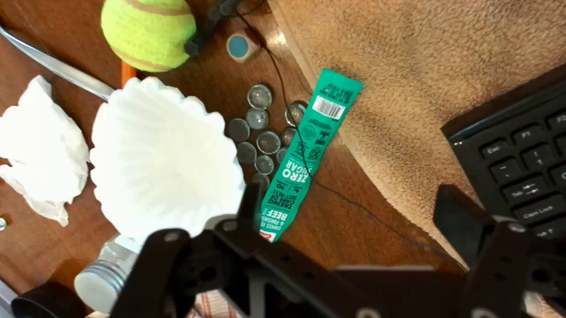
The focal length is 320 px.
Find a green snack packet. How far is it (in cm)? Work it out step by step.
Location: (309, 145)
Endpoints: (288, 147), (320, 163)
Size in pixels = sqrt((320 - 288)^2 + (163 - 147)^2) = 36 px
Actual size ≈ 2.9 cm
Distance = focal length * actual size / size in pixels = 320 * 2.9 / 36 = 25.8 cm
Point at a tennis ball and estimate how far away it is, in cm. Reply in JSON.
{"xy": [148, 31], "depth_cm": 21.8}
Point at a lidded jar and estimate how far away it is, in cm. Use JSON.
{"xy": [99, 282], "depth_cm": 24.8}
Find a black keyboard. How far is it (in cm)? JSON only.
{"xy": [526, 172], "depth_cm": 20.6}
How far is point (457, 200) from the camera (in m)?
0.139
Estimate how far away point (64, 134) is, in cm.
33.0
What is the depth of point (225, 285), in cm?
11.5
